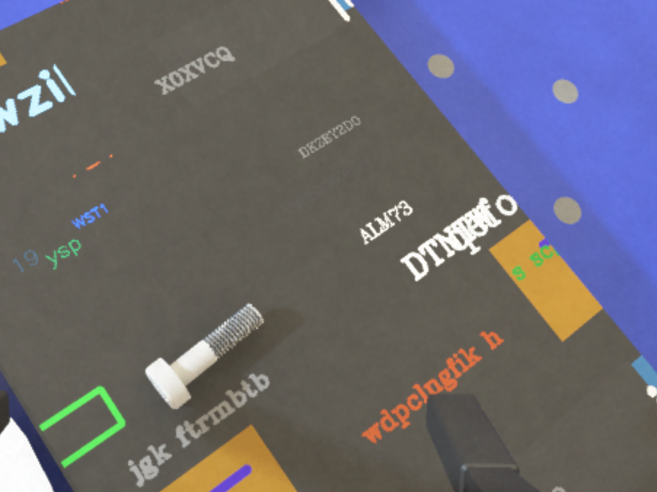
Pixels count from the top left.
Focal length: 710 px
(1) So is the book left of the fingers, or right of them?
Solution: The book? right.
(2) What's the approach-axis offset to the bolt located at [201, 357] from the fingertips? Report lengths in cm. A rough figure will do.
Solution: Close to 3cm.
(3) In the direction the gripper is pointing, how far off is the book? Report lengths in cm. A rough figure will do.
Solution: Around 6cm to go.
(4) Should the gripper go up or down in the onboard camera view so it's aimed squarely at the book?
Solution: I'd say up.
